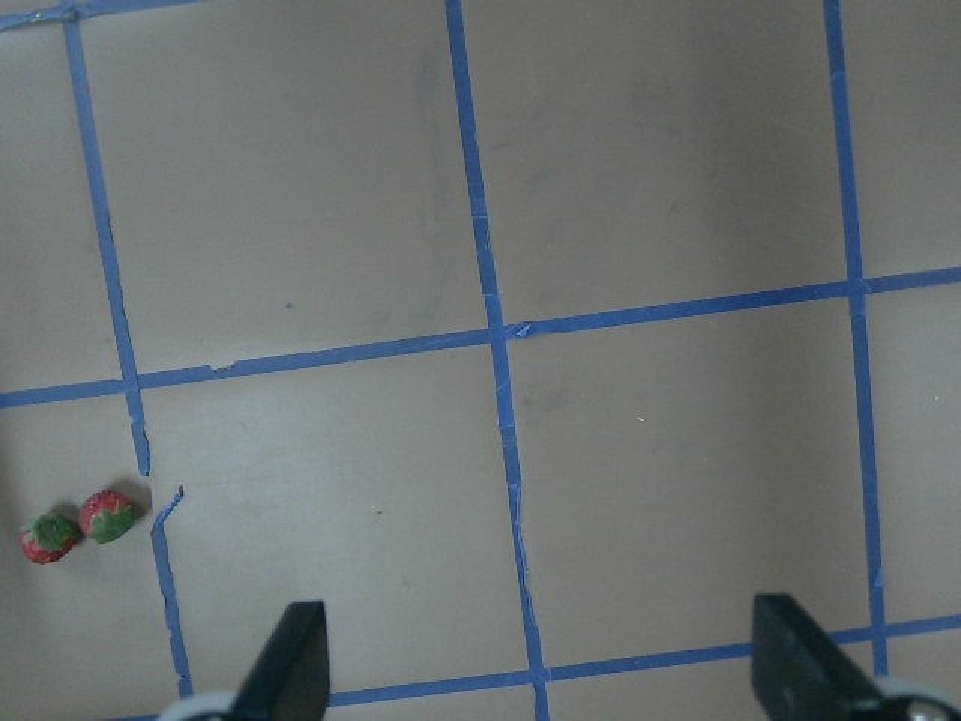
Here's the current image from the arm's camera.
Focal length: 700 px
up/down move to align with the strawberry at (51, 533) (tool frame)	Down: 81 millimeters.
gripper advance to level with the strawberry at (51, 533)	273 millimeters.
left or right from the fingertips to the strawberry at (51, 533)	Left.
